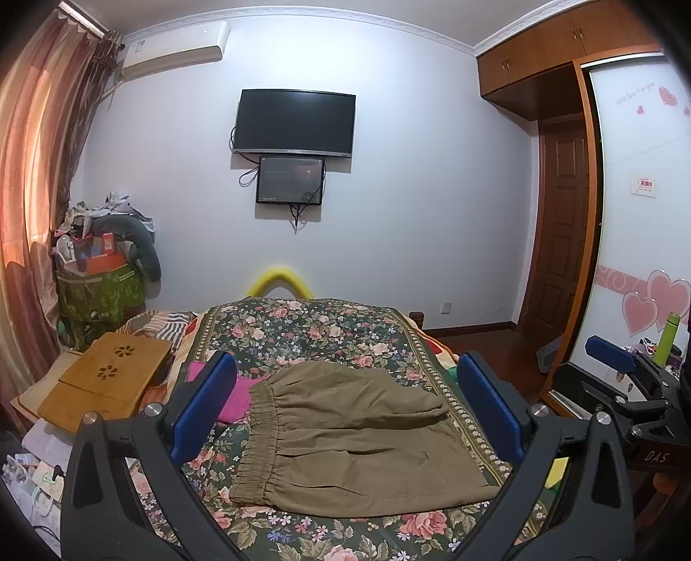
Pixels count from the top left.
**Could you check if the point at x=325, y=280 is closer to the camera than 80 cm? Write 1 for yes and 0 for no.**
0

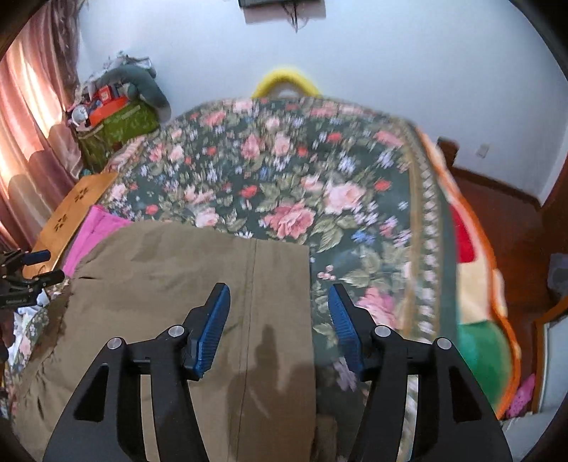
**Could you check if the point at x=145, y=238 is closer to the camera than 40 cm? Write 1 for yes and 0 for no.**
1

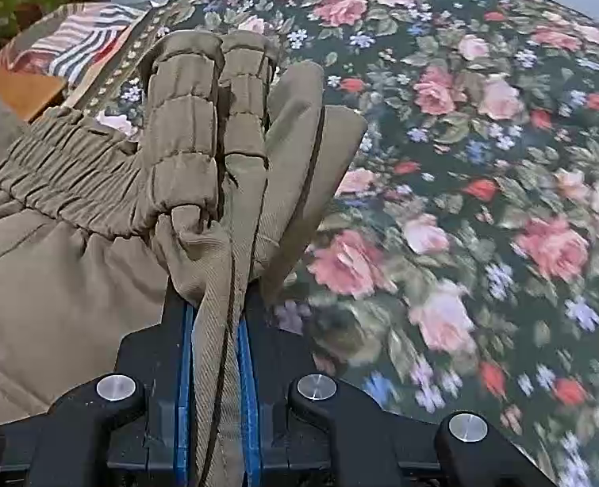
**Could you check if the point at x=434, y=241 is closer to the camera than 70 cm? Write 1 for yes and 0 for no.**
1

